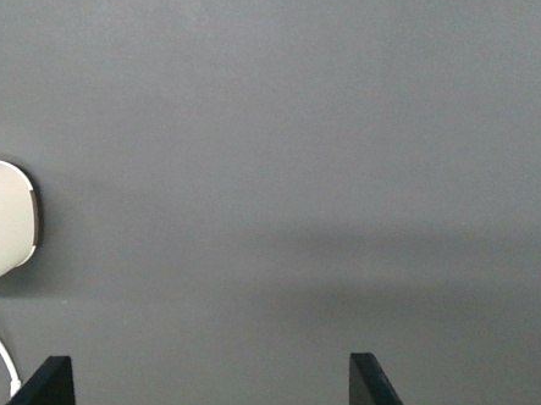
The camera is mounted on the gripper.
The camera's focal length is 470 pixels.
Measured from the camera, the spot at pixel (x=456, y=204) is 55.9 centimeters away.
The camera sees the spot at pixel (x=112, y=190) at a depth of 55.6 centimeters.
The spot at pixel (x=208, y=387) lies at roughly 61.2 centimeters from the camera.
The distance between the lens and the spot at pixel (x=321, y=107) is 53.5 centimeters.
